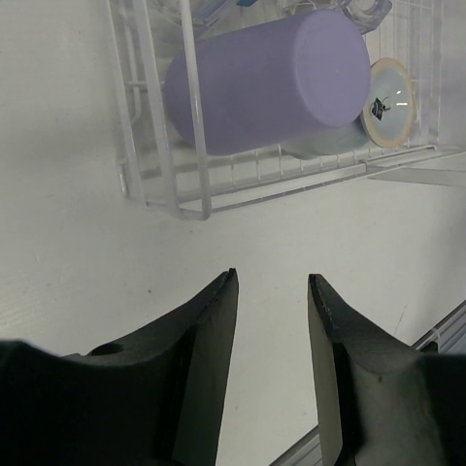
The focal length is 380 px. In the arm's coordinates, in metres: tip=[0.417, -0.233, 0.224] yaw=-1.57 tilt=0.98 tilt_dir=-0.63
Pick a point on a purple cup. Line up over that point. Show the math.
Purple cup: at (289, 78)
Spot straight below the gripper: (109, 227)
Offset right in the picture ≈ 0.040 m
Offset up in the picture ≈ 0.089 m
Picture right, in the arm's axes = (cos(yaw), sin(yaw)) = (cos(-1.57), sin(-1.57)) = (0.001, -1.000)
Picture up, in the arm's axes = (-sin(yaw), cos(yaw)) = (1.000, 0.001)
Move = offset right · picture right + offset up · picture up = 0.040 · (0.001, -1.000) + 0.089 · (1.000, 0.001) = (0.089, -0.040) m
Goal = tip + move = (0.417, -0.233) + (0.089, -0.040) = (0.506, -0.273) m
Length of the move = √(0.089² + (-0.040)²) = 0.098 m
Already lined up (within 0.02 m)? 0.098 ≥ 0.02, so no
